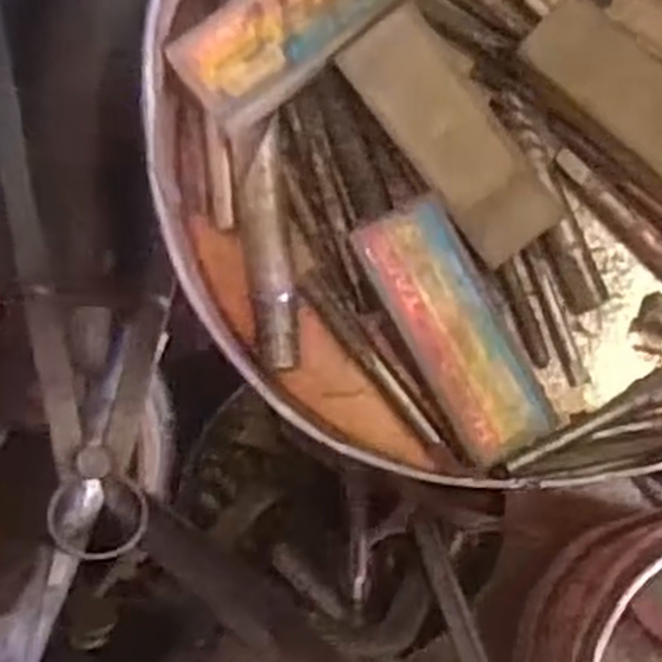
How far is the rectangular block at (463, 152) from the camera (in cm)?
29.1
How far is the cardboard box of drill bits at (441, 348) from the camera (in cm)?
28.8
